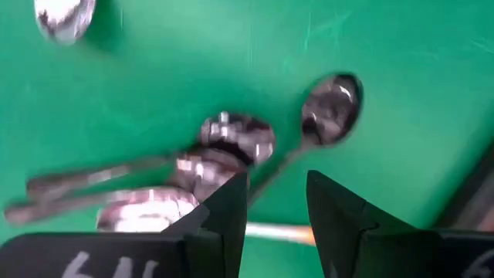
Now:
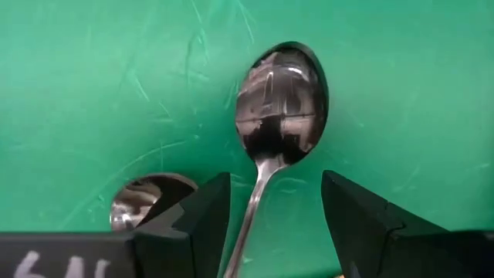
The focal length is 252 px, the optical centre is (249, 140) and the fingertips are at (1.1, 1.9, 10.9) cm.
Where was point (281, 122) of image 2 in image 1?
[324, 120]
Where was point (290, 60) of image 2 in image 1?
[345, 84]
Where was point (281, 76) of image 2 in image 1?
[335, 93]
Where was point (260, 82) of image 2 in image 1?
[323, 92]
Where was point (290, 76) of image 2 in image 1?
[341, 94]
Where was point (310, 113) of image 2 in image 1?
[341, 123]
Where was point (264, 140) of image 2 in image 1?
[312, 123]
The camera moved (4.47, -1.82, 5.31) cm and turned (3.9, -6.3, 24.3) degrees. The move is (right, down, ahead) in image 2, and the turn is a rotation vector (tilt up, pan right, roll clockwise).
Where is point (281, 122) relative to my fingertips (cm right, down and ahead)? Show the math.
Match in image 1: (324, 120)
Lens distortion: small
Without the rotation = (324, 120) rotated by (-3.9, 6.3, -24.3) degrees = (342, 100)
Parallax in x = 342 - 281 = 61 px
Pixels from centre = 342 - 249 = 93 px
Depth = (focal length * move right - pixels from centre * move ahead) / parallax = (252 * 4.47 - 93 * 5.31) / 61 = (1126.44 - 493.83) / 61 = 632.61 / 61 = 10.4 cm
Right of the camera = (x - centre x) * depth / focal length = (281 - 249) * 10.4 / 252 = 1.3 cm
Down from the camera = (y - centre y) * depth / focal length = (122 - 140) * 10.4 / 252 = -0.7 cm
From the fingertips = (right, down, depth) - fingertips = (1.3, -0.7, 10.4) - (1.1, 1.9, 10.9) = (0.2, -2.6, -0.5) cm
Between the fingers? no
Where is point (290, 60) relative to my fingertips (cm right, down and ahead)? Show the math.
Match in image 1: (345, 84)
Lens distortion: small
Without the rotation = (345, 84) rotated by (-3.9, 6.3, -24.3) degrees = (346, 58)
Parallax in x = 346 - 290 = 56 px
Pixels from centre = 346 - 249 = 97 px
Depth = (focal length * move right - pixels from centre * move ahead) / parallax = (252 * 4.47 - 97 * 5.31) / 56 = (1126.44 - 515.07) / 56 = 611.37 / 56 = 10.9 cm
Right of the camera = (x - centre x) * depth / focal length = (290 - 249) * 10.9 / 252 = 1.8 cm
Down from the camera = (y - centre y) * depth / focal length = (60 - 140) * 10.9 / 252 = -3.5 cm
From the fingertips = (right, down, depth) - fingertips = (1.8, -3.5, 10.9) - (1.1, 1.9, 10.9) = (0.7, -5.4, 0.0) cm
Between the fingers? no
